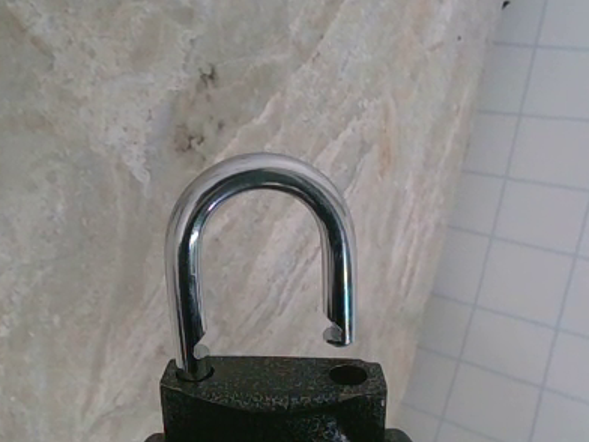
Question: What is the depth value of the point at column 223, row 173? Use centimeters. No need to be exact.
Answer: approx. 9 cm

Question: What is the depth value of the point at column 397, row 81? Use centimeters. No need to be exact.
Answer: approx. 46 cm

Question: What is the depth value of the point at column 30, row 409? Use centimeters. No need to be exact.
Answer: approx. 24 cm

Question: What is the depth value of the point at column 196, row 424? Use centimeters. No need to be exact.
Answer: approx. 9 cm

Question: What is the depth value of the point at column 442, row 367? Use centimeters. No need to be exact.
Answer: approx. 67 cm

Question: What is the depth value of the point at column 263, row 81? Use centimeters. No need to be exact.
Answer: approx. 33 cm

